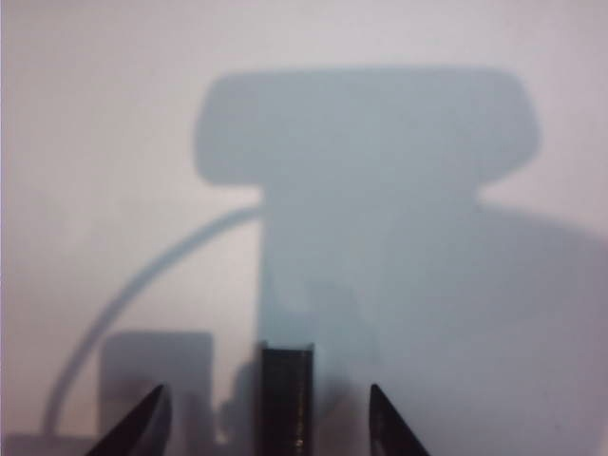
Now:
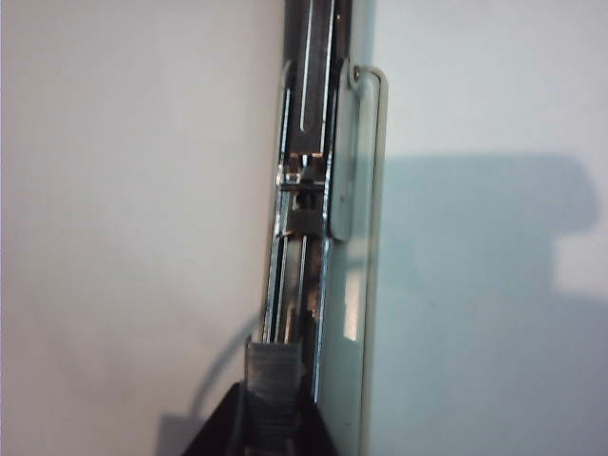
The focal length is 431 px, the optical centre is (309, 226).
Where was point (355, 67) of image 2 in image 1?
out of view
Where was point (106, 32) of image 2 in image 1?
out of view
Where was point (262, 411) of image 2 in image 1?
moved
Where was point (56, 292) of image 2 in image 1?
out of view
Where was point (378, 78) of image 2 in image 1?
out of view
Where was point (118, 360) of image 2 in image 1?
out of view
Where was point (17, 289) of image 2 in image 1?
out of view
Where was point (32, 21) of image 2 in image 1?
out of view
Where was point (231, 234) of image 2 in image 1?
out of view
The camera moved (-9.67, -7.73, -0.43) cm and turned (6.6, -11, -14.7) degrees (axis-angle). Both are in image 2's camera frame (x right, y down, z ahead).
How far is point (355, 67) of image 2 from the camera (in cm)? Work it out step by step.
In image 1: out of view, so can't triangulate
Estimated depth ~ 13.1 cm
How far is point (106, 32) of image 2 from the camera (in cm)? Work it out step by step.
In image 1: out of view, so can't triangulate
Estimated depth ~ 17.6 cm
